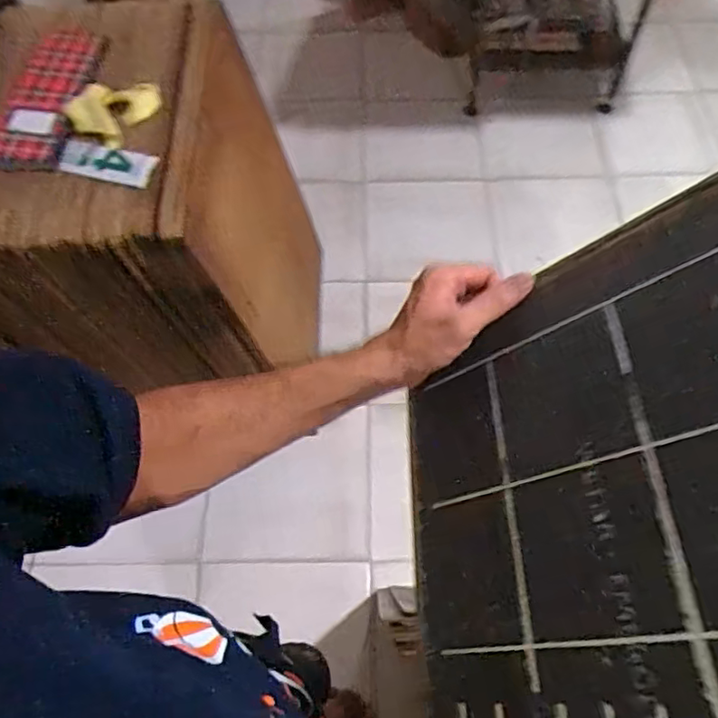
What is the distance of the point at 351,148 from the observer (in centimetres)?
196.9

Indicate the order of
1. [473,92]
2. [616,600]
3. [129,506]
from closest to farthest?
[616,600], [129,506], [473,92]

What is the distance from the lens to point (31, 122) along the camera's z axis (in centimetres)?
91.5

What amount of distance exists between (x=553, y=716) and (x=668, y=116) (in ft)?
6.693

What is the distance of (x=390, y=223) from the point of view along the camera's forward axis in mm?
2077

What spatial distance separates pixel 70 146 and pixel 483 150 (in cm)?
146.9

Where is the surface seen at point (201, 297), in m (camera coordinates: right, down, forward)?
(-0.277, -0.109, 1.051)

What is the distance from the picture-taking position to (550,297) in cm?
43.1

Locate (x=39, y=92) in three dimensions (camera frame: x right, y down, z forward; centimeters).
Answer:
(-50.5, -42.1, 94.7)

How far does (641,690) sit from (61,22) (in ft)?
3.938

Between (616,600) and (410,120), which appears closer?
(616,600)

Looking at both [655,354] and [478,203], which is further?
[478,203]

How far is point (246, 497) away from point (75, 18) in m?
1.003

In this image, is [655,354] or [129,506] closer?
[655,354]

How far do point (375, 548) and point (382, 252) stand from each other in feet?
3.593

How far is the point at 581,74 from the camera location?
2.112m

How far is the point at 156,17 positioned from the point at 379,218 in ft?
3.523

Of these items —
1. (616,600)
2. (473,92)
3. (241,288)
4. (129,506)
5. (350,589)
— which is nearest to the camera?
(616,600)

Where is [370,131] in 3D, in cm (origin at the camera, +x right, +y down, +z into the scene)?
(3.8, -76.1, 200.4)

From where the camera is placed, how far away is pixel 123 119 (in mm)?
985

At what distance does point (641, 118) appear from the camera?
1.939 metres

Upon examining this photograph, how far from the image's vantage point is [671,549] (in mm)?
323

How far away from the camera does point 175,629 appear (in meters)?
0.471
